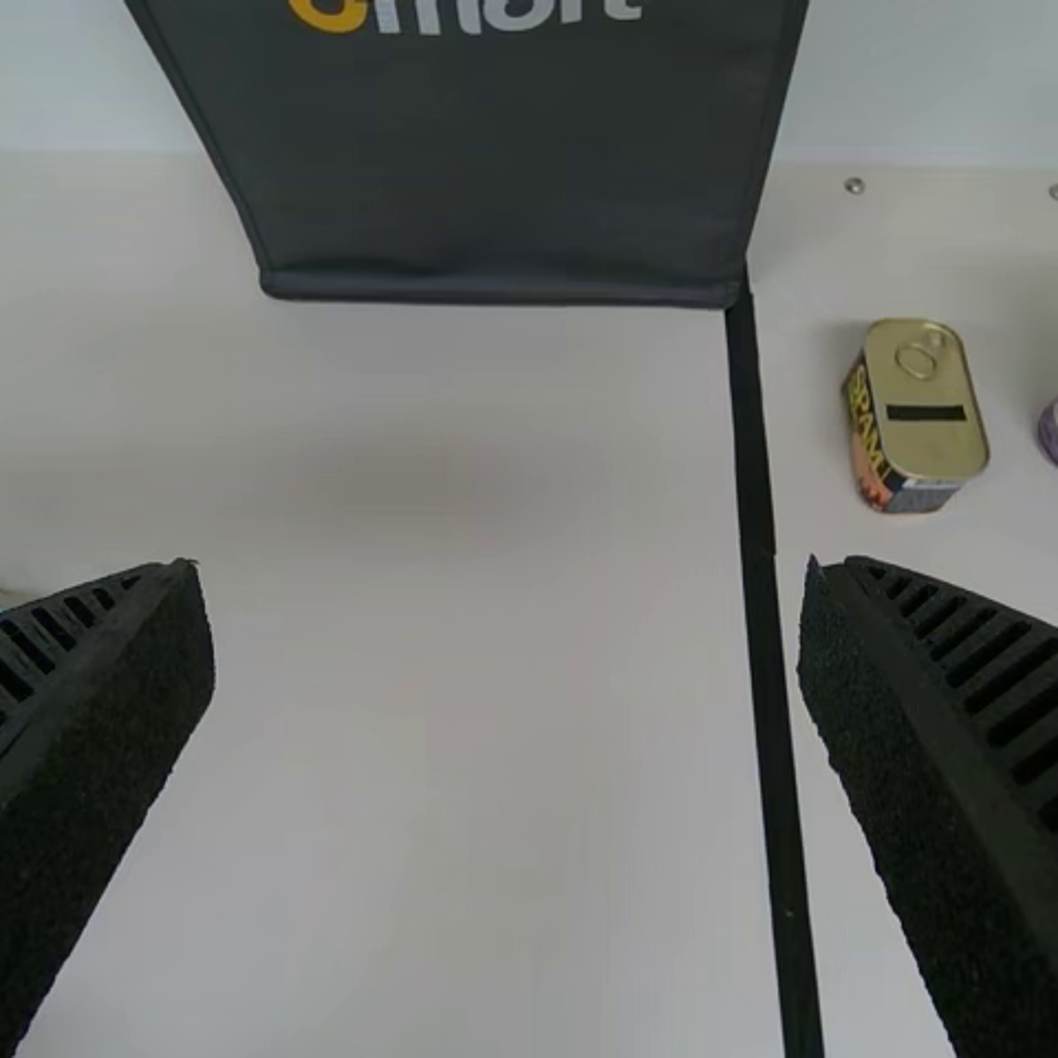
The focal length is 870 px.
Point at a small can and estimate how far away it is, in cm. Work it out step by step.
Location: (915, 424)
Edge pixels: (893, 320), (931, 510)
Span in pixels = √((931 − 893)² + (510 − 320)²) = 194 px
Physical span ≈ 11.0 cm
Distance from the camera = focal length × physical span / span in pixels = 870 × 11.0 / 194 = 49.3 cm
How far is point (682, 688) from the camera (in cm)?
43.8
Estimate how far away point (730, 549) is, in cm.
47.1
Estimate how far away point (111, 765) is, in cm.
8.8
